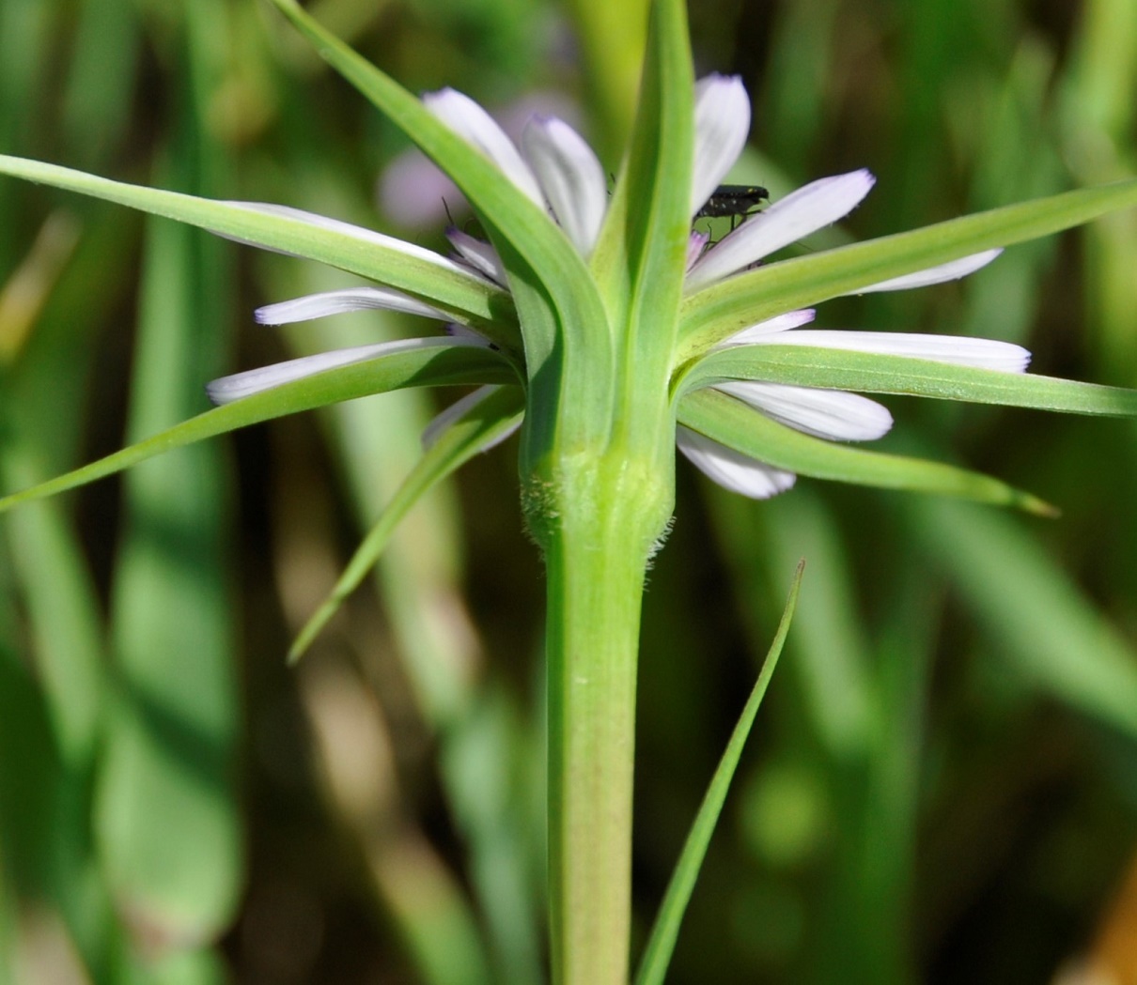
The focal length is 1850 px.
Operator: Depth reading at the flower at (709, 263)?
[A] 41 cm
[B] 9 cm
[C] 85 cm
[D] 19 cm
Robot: [B] 9 cm
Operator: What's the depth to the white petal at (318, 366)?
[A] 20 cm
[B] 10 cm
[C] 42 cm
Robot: [B] 10 cm
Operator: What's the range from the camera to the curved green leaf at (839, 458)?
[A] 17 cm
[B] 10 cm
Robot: [B] 10 cm
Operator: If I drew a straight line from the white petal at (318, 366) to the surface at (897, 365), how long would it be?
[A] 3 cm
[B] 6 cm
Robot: [A] 3 cm
